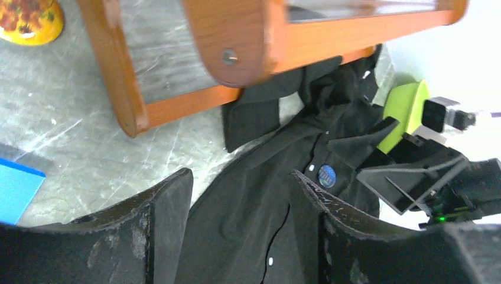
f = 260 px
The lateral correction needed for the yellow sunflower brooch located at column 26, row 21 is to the left.
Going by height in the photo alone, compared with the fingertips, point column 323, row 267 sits lower.
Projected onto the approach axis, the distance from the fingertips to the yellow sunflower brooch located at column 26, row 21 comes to 0.08 m.
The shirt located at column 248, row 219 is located 0.20 m from the end effector's fingertips.
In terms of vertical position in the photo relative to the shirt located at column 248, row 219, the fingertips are further up.
